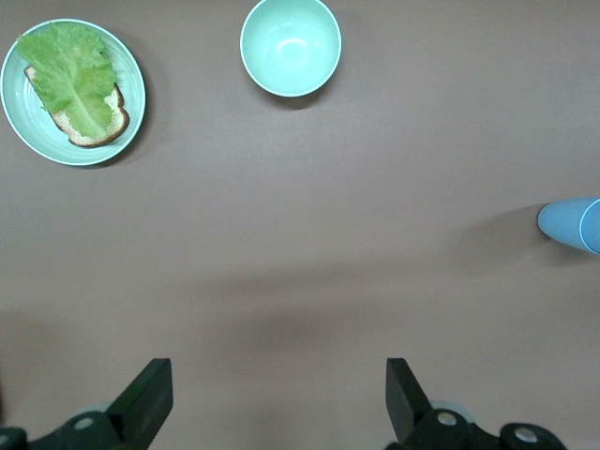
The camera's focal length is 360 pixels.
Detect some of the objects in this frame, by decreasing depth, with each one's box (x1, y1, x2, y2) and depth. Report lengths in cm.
turquoise plate: [0, 19, 145, 166]; 52.9 cm
turquoise bowl: [240, 0, 341, 97]; 52.7 cm
bread slice: [24, 66, 129, 148]; 52.2 cm
green lettuce leaf: [16, 22, 116, 137]; 49.8 cm
blue cup: [538, 197, 600, 254]; 48.2 cm

